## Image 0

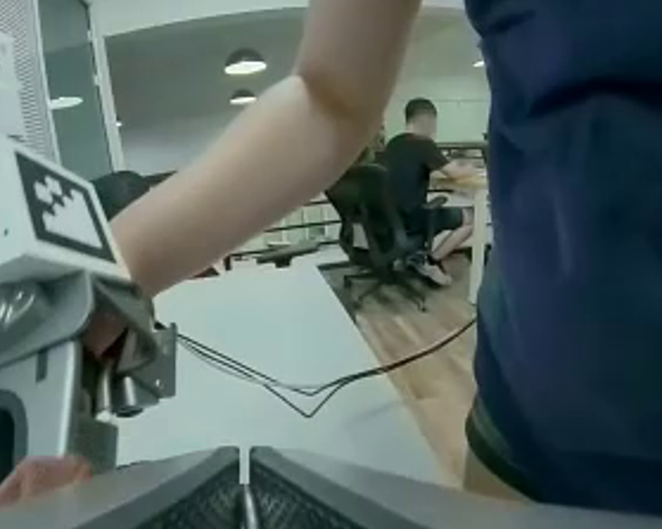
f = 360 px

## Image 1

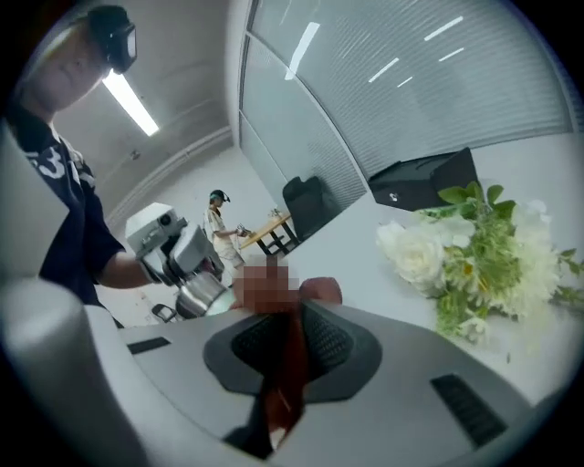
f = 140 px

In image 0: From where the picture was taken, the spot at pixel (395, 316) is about 2.165m away.
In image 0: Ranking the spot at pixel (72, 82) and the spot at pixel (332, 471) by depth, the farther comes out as the spot at pixel (72, 82).
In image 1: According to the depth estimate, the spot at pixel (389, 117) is 0.458m from the camera.
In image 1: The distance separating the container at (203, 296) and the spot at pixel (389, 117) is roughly 0.869m.
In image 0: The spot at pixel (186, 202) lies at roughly 0.221m from the camera.
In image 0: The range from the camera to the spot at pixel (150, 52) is 2.633m.
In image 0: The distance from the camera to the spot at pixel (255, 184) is 0.242m.
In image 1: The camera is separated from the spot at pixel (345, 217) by 0.454m.
